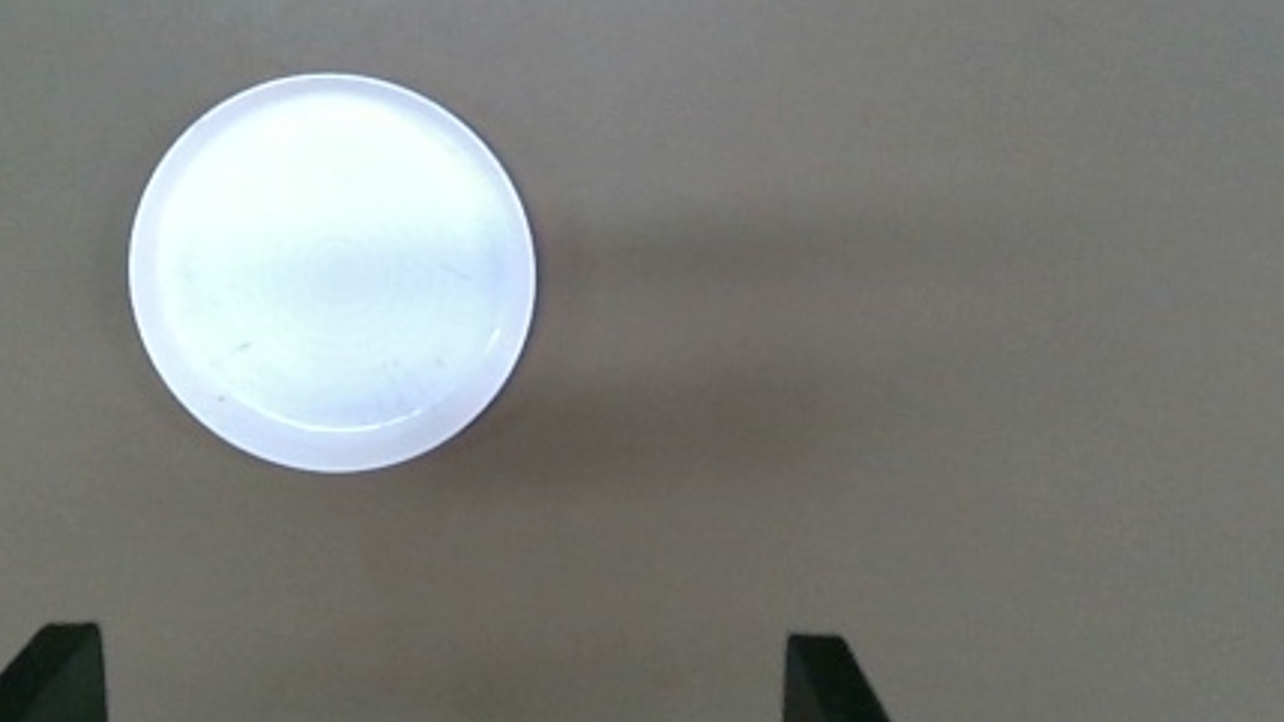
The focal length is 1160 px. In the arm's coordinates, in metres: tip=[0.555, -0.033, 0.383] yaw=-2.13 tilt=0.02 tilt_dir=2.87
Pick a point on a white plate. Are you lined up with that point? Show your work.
White plate: at (333, 271)
Spot straight below the gripper: (496, 261)
Gap right in the picture: about -0.076 m
Gap up in the picture: about -0.005 m
Picture right, in the arm's axes = (cos(yaw), sin(yaw)) = (cos(-2.13), sin(-2.13)) = (-0.531, -0.848)
Picture up, in the arm's axes = (-sin(yaw), cos(yaw)) = (0.848, -0.531)
Move = gap right * picture right + gap up * picture up = -0.076 * (-0.531, -0.848) + (-0.005) * (0.848, -0.531) = (0.036, 0.067) m
New position = tip + move = (0.555, -0.033) + (0.036, 0.067) = (0.591, 0.034) m
Distance to move = sqrt(0.036^2 + 0.067^2) = 0.076 m
Lined up (within 0.02 m)? 0.076 >= 0.02, so no
